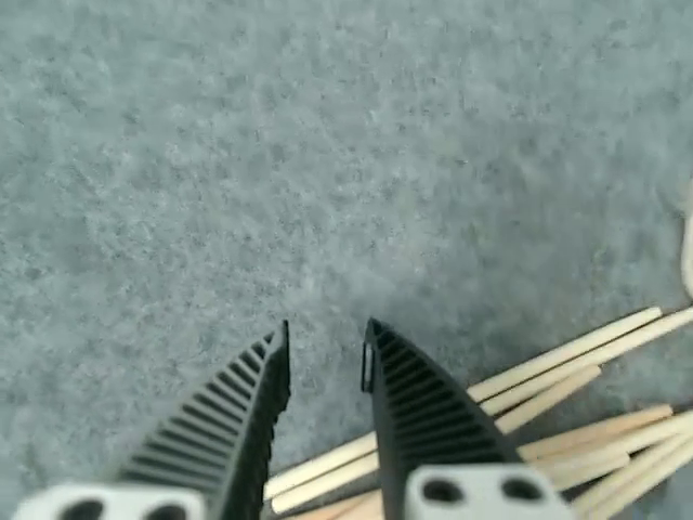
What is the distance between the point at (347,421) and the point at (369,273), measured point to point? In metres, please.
Around 0.056 m.
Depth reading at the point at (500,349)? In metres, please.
Close to 0.184 m.
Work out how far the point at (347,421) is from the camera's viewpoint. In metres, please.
Somewhere near 0.178 m.
